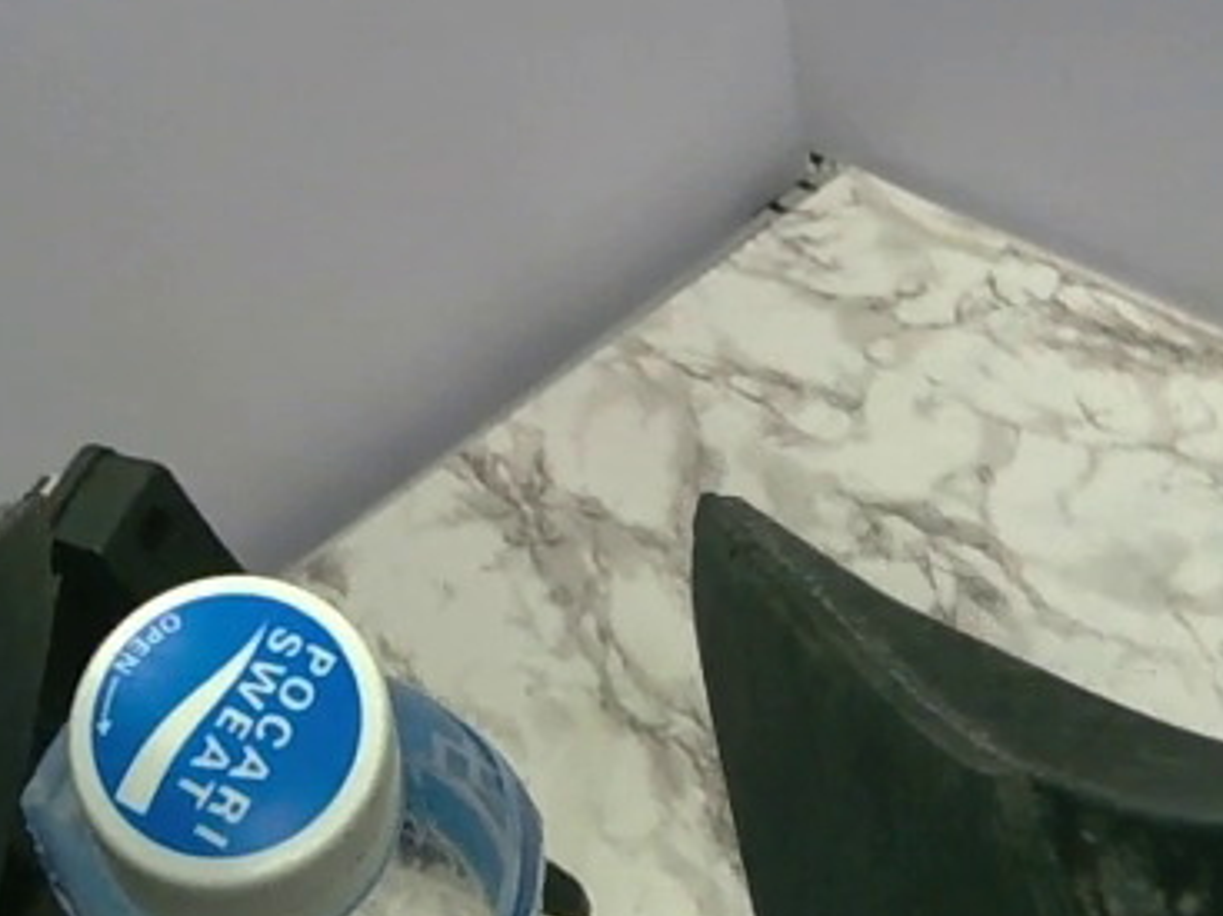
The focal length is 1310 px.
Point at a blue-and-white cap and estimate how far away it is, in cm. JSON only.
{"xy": [234, 767], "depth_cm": 11.4}
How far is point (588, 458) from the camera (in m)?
0.83
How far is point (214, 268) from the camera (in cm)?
74.5
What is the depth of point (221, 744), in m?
0.12
